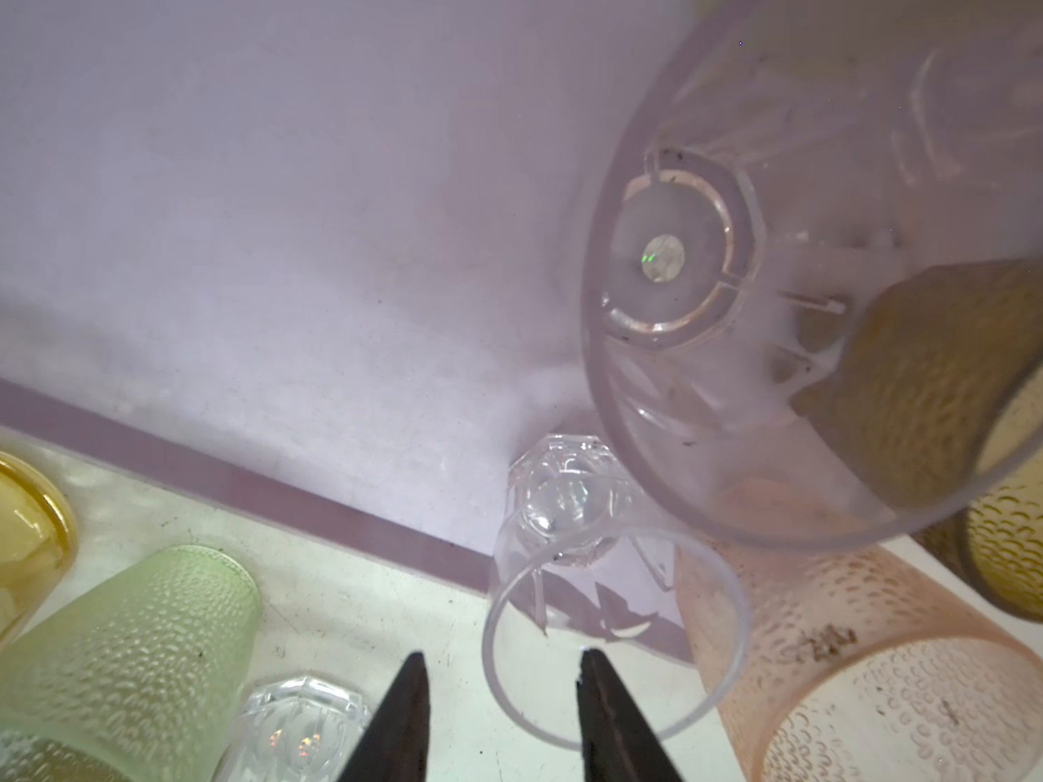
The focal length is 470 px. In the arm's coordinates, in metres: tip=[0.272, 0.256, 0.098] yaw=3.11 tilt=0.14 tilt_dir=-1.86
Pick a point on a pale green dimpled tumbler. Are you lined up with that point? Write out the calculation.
Pale green dimpled tumbler: at (82, 735)
Going straight down, the gripper lands at: (498, 478)
Error right in the image ≈ -0.102 m
Error up in the image ≈ -0.028 m
Image right, in the arm's axes = (cos(yaw), sin(yaw)) = (cos(3.11), sin(3.11)) = (-1.000, 0.032)
Image up, in the arm's axes = (-sin(yaw), cos(yaw)) = (-0.032, -1.000)
Move = error right · image right + error up · image up = -0.102 · (-1.000, 0.032) + (-0.028) · (-0.032, -1.000) = (0.103, 0.025) m
Target = tip + move = (0.272, 0.256) + (0.103, 0.025) = (0.375, 0.281) m
Length of the move = √(0.103² + 0.025²) = 0.106 m
Lined up (within 0.02 m)? 0.106 ≥ 0.02, so no
